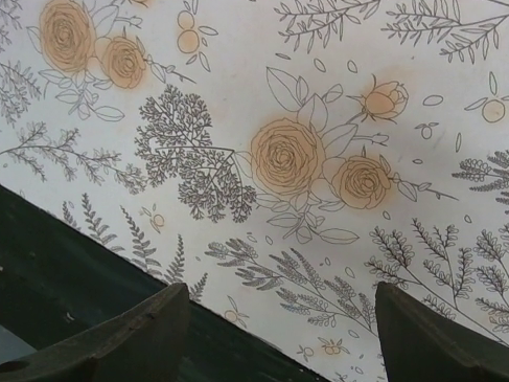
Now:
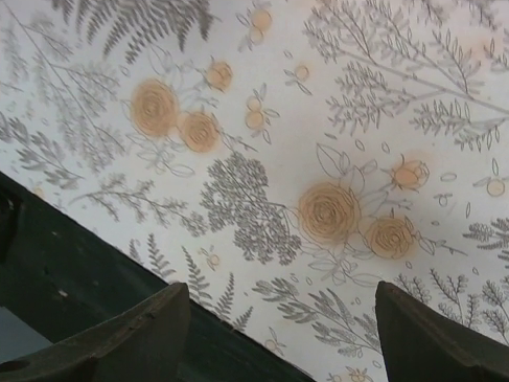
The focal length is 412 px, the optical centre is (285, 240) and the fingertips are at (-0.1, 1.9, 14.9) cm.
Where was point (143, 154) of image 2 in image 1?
[62, 96]
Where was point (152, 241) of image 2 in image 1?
[86, 202]
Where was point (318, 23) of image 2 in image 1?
out of view
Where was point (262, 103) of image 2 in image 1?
[195, 17]
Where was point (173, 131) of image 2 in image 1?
[93, 64]
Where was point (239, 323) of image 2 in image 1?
[194, 293]
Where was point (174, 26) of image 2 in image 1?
out of view
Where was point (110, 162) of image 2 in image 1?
[26, 109]
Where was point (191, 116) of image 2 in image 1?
[112, 43]
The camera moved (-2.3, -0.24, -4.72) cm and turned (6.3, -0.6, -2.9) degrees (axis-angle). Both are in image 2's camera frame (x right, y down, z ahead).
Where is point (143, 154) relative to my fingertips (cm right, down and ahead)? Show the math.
In image 1: (62, 96)
Lens distortion: small
With the camera's turn undone = (62, 96) rotated by (-6.3, 0.6, 2.9) degrees = (81, 135)
Parallax in x = 81 - 143 = -62 px
Pixels from centre = 81 - 285 = -204 px
Depth = (focal length · move right - pixels from centre · move ahead) / parallax = (412 · (-2.3) - (-204) · (-4.72)) / (-62) = (-947.6 - 962.88) / (-62) = -1910.48 / (-62) = 30.8 cm
Right of the camera = (x - centre x) · depth / focal length = (143 - 285) · 30.8 / 412 = -10.6 cm
Down from the camera = (y - centre y) · depth / focal length = (154 - 240) · 30.8 / 412 = -6.4 cm
From the fingertips = (right, down, depth) - fingertips = (-10.6, -6.4, 30.8) - (-0.1, 1.9, 14.9) = (-10.5, -8.3, 15.9) cm
Between the fingers? no
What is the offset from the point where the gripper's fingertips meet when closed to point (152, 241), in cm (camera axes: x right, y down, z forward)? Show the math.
In image 1: (86, 202)
Lens distortion: small
With the camera's turn undone = (86, 202) rotated by (-6.3, 0.6, 2.9) degrees = (93, 238)
Parallax in x = 93 - 152 = -59 px
Pixels from centre = 93 - 285 = -192 px
Depth = (focal length · move right - pixels from centre · move ahead) / parallax = (412 · (-2.3) - (-192) · (-4.72)) / (-59) = (-947.6 - 906.24) / (-59) = -1853.84 / (-59) = 31.4 cm
Right of the camera = (x - centre x) · depth / focal length = (152 - 285) · 31.4 / 412 = -10.1 cm
Down from the camera = (y - centre y) · depth / focal length = (241 - 240) · 31.4 / 412 = 0.1 cm
From the fingertips = (right, down, depth) - fingertips = (-10.1, 0.1, 31.4) - (-0.1, 1.9, 14.9) = (-10.0, -1.8, 16.5) cm
Between the fingers? no
